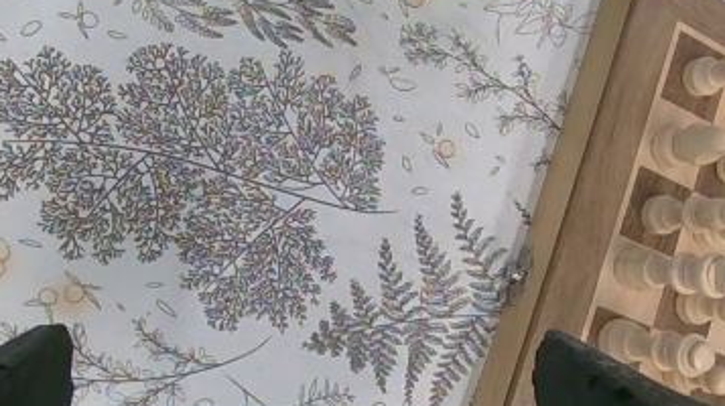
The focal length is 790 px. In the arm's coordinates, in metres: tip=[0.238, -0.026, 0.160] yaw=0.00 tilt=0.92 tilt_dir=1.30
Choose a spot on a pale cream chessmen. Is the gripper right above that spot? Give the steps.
Pale cream chessmen: pixel (701, 218)
Going straight down, the gripper lands at: (168, 295)
Offset right in the image ~ 0.202 m
Offset up in the image ~ 0.031 m
Image right, in the arm's axes = (cos(yaw), sin(yaw)) = (cos(0.00), sin(0.00)) = (1.000, 0.000)
Image up, in the arm's axes = (-sin(yaw), cos(yaw)) = (0.000, 1.000)
Move = offset right * image right + offset up * image up = 0.202 * (1.000, 0.000) + 0.031 * (0.000, 1.000) = (0.202, 0.031) m
Target = tip + move = (0.238, -0.026) + (0.202, 0.031) = (0.440, 0.005) m
Length of the move = sqrt(0.202**2 + 0.031**2) = 0.204 m
Lined up (within 0.02 m)? 0.204 >= 0.02, so no
